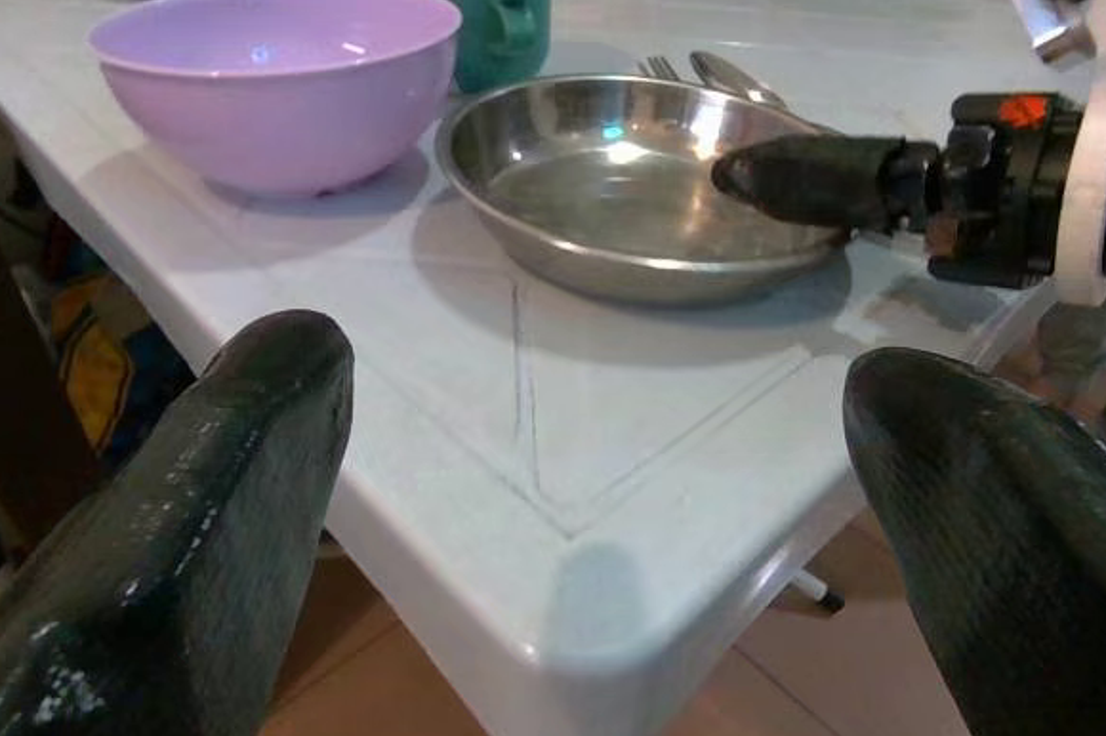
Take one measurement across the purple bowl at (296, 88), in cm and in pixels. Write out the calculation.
Actual size ~ 12.1 cm
Endpoints: (111, 88), (447, 88)
Size in pixels = 447 - 111 = 336 px
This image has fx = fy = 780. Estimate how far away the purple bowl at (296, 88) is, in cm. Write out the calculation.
Depth = focal length * actual size / size in pixels = 780 * 12.1 / 336 = 28.1 cm
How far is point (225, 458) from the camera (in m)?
0.065
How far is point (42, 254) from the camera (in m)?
0.854
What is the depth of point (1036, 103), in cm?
22.7
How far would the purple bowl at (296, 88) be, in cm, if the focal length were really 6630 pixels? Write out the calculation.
Depth = focal length * actual size / size in pixels = 6630 * 12.1 / 336 = 238.8 cm
